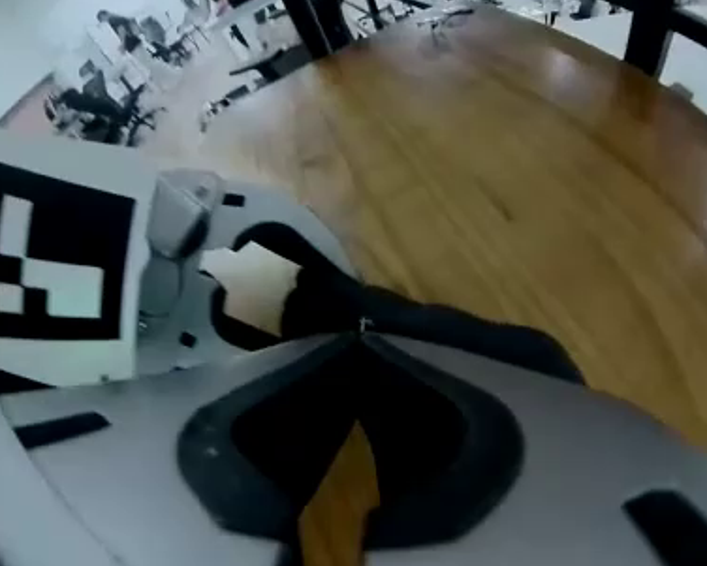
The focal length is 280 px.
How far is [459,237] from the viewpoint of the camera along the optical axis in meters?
0.225

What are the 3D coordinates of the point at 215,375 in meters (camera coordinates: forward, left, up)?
(0.080, 0.039, -0.028)

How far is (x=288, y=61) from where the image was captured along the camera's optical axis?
0.894 m

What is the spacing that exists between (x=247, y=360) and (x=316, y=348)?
0.025 meters

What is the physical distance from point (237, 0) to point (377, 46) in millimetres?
1552

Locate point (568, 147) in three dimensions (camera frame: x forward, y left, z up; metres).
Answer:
(0.209, -0.208, 0.115)

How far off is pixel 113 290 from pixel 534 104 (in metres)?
0.377

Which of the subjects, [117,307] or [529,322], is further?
[529,322]

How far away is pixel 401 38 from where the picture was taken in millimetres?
369

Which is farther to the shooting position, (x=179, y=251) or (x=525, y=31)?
(x=525, y=31)

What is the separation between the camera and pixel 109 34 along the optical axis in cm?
212.3

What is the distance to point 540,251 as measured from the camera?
0.197 meters

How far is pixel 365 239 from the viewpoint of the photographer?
25.7 centimetres

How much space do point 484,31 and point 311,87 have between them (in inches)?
12.17

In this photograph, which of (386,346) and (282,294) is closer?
(386,346)

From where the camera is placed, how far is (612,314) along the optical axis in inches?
6.46

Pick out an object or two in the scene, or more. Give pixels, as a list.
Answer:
- case (482, 335)

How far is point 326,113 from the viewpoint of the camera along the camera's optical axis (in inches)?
13.81
